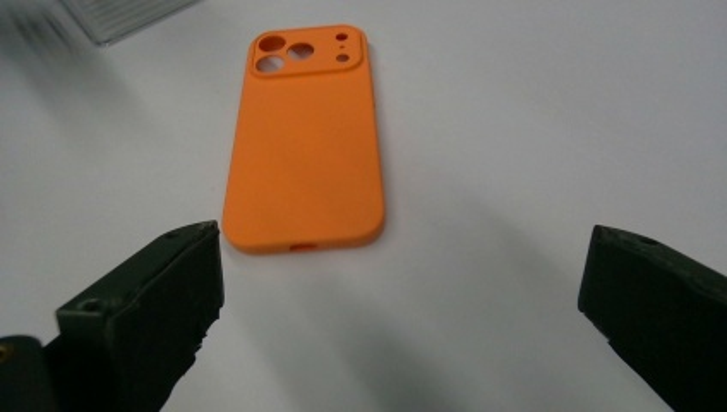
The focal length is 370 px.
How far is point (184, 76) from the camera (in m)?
0.244
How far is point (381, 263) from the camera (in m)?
0.168
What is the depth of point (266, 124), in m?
0.201
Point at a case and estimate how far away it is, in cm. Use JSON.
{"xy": [306, 143], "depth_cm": 19.2}
